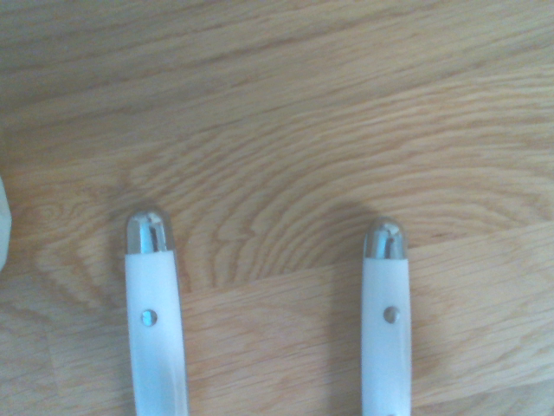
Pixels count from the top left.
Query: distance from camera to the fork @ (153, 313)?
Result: 154mm.
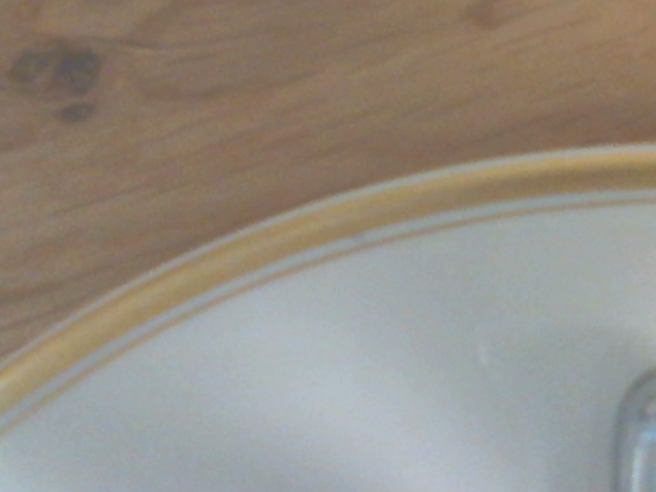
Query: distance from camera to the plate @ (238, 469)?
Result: 158mm.
